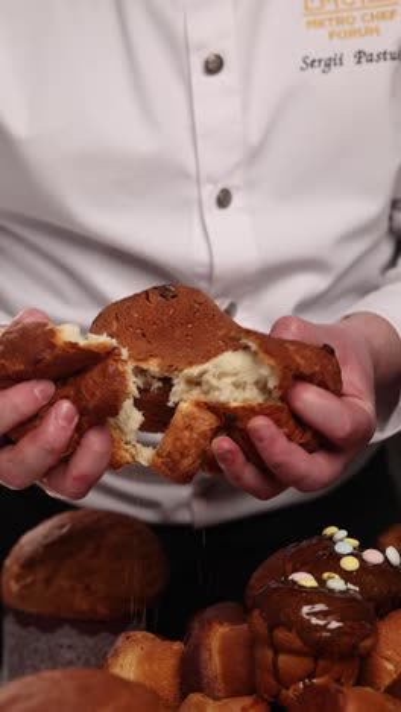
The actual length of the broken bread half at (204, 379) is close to eighteen centimetres.
